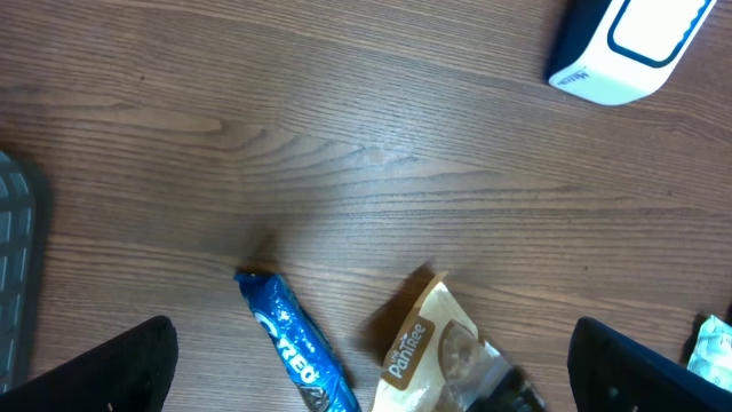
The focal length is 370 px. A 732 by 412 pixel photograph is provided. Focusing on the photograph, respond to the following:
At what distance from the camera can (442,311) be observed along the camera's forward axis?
37.6 centimetres

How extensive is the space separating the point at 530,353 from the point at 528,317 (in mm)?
43

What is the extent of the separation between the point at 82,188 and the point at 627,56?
493 millimetres

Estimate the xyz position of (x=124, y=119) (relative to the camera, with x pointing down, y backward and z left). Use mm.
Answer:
(-77, -322, 214)

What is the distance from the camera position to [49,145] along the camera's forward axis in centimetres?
31.4

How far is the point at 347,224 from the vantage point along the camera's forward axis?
0.366 m

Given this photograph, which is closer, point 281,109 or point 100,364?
point 100,364

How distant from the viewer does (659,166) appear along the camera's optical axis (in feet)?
1.377

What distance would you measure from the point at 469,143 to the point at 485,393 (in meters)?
0.230

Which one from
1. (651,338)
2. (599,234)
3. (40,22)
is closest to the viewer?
(40,22)

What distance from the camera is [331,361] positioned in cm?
34.7

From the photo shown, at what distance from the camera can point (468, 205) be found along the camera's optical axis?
386mm

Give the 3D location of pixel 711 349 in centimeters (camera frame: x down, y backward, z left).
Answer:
(17.1, -44.3, -41.3)

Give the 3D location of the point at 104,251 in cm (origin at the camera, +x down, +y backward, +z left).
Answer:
(3.9, -33.2, 23.8)

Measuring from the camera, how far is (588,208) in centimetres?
41.1

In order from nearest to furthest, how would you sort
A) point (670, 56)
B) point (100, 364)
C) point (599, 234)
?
1. point (100, 364)
2. point (670, 56)
3. point (599, 234)

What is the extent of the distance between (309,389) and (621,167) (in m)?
0.404

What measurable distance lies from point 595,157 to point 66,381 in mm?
462

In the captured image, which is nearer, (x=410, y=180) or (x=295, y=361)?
(x=295, y=361)

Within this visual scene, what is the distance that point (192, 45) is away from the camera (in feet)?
1.063

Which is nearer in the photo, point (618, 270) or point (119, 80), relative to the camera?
point (119, 80)

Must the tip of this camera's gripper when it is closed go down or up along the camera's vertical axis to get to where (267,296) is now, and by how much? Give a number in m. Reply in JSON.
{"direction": "down", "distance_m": 0.044}

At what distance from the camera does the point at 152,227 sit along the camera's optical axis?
1.102ft

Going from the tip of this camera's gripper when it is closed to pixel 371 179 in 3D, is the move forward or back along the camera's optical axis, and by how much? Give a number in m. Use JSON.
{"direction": "forward", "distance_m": 0.270}

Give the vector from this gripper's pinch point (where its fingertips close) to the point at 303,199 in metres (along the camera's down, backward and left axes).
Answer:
(-0.041, -0.261, 0.061)

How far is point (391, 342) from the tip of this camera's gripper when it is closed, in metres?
0.314

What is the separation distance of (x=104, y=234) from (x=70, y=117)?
0.104m
